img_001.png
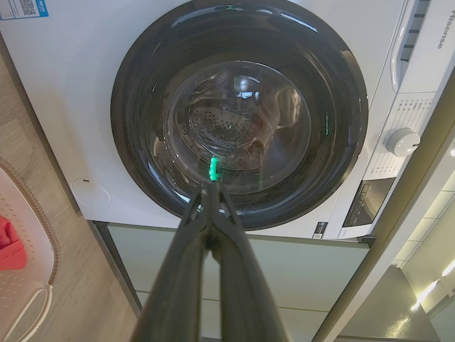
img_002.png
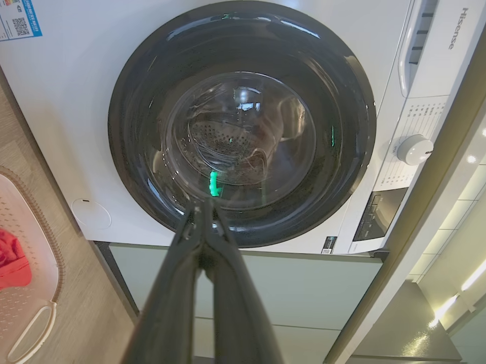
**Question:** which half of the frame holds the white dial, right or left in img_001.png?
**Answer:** right

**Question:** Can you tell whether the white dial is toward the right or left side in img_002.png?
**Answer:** right

